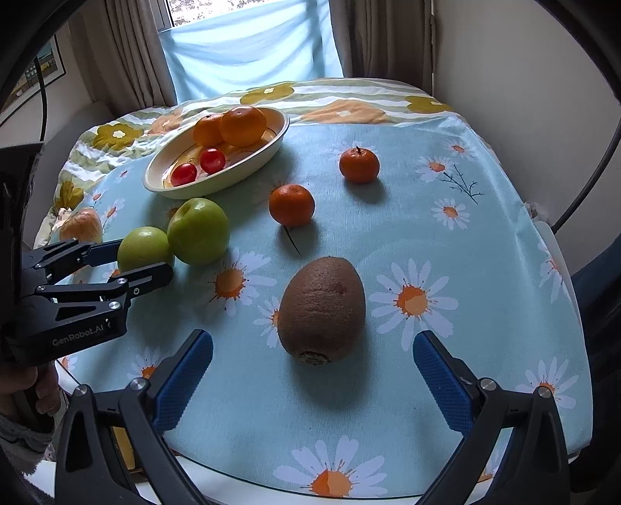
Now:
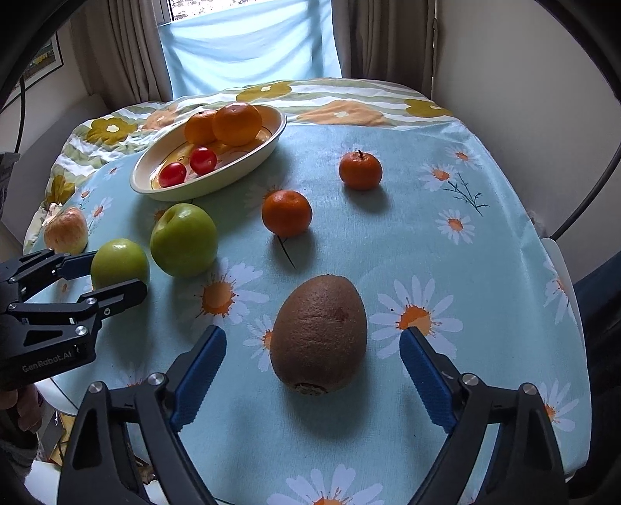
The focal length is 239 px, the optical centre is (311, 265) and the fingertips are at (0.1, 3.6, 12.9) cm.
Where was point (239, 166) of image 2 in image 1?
[246, 165]
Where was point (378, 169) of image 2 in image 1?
[375, 163]
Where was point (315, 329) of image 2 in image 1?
[317, 301]
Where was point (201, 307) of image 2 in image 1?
[214, 292]
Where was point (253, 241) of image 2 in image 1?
[261, 232]
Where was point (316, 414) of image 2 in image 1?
[320, 384]
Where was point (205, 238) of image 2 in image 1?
[218, 228]
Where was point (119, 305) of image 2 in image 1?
[148, 285]
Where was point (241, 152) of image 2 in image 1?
[247, 152]
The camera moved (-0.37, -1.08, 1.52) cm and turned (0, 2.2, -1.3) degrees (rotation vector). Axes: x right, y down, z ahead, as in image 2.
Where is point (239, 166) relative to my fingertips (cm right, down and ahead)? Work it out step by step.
In image 1: (246, 165)
Lens distortion: small
Without the rotation = (246, 165) rotated by (0, -2.2, 1.3) degrees = (238, 162)
Parallax in y = 162 - 166 = -4 px, too small to triangulate
Estimated depth ~ 19.2 cm
Right of the camera ~ -6.3 cm
Down from the camera ~ -8.7 cm
From the fingertips = (right, down, depth) - fingertips = (-6.3, -8.7, 19.2) - (0.1, 3.6, 12.9) = (-6.4, -12.3, 6.3) cm
Would closing now pinch that exact spot? no
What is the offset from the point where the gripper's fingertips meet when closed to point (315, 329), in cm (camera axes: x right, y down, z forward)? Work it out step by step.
In image 1: (317, 301)
Lens distortion: small
Without the rotation = (317, 301) rotated by (0, -2.2, 1.3) degrees = (307, 301)
Parallax in y = 301 - 329 = -28 px
Pixels from centre = 301 - 265 = 36 px
Depth = (focal length * move down - pixels from centre * move ahead) / parallax = (239 * (-1.08) - 36 * 1.52) / (-28) = (-258.12 - 54.72) / (-28) = -312.84 / (-28) = 11.2 cm
Right of the camera = (x - centre x) * depth / focal length = (315 - 311) * 11.2 / 239 = 0.2 cm
Down from the camera = (y - centre y) * depth / focal length = (329 - 265) * 11.2 / 239 = 3.0 cm
From the fingertips = (right, down, depth) - fingertips = (0.2, 3.0, 11.2) - (0.1, 3.6, 12.9) = (0.1, -0.6, -1.7) cm
Would closing now pinch that exact spot? yes
